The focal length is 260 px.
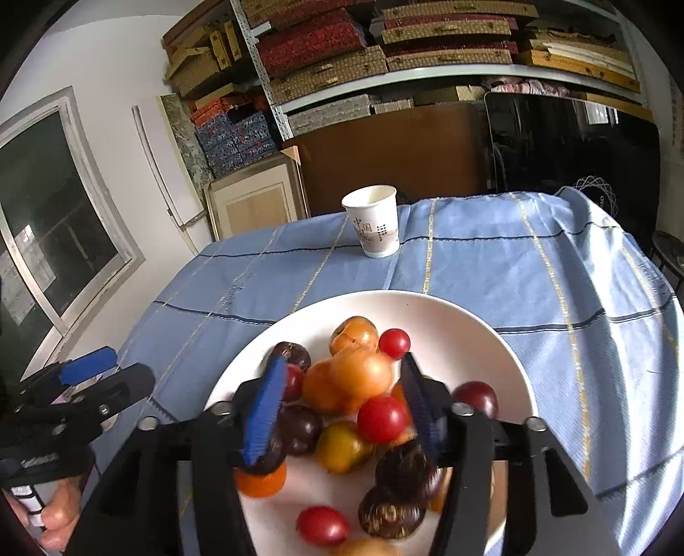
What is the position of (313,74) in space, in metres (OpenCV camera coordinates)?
(-0.132, -0.937, 0.845)

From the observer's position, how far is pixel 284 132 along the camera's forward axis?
1094mm

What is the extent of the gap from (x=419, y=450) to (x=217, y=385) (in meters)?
0.183

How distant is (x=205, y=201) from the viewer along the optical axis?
1.401 metres

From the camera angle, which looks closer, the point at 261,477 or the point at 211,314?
the point at 261,477

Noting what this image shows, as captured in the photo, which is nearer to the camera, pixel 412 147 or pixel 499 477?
pixel 499 477

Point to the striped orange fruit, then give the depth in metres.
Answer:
(364,377), 0.149 metres

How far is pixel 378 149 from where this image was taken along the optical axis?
1.016 metres

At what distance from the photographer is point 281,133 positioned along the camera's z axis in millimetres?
1094

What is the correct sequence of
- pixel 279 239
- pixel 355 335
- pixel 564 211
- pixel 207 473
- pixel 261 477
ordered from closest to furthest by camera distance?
pixel 207 473 < pixel 261 477 < pixel 355 335 < pixel 564 211 < pixel 279 239

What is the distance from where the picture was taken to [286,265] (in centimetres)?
41.9

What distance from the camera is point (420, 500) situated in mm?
98

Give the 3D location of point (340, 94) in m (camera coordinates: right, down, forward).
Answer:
(-0.014, -0.857, 0.909)

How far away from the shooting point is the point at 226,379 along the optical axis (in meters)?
0.219

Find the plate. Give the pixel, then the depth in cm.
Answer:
(449, 317), 20.8 cm

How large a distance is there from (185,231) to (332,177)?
90.4 cm

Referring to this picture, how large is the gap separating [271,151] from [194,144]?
1.830 ft

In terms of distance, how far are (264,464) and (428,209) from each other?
41.2 cm

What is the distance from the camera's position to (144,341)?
0.368 metres
